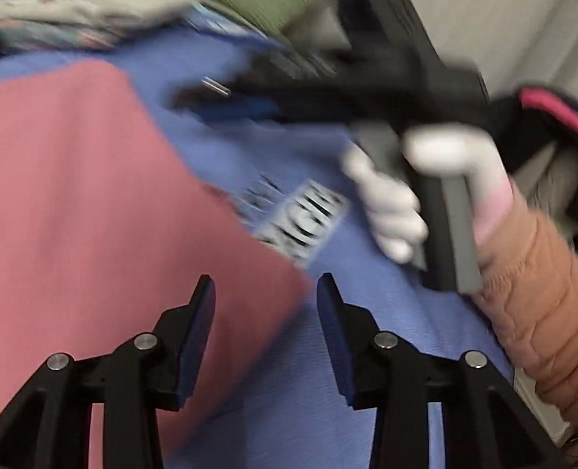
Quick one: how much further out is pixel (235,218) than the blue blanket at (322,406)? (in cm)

4.5

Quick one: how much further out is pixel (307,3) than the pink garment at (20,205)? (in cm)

73.5

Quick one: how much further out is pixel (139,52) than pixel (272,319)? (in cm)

11.2

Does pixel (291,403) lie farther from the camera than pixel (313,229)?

no

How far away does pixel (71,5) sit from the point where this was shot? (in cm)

19.4

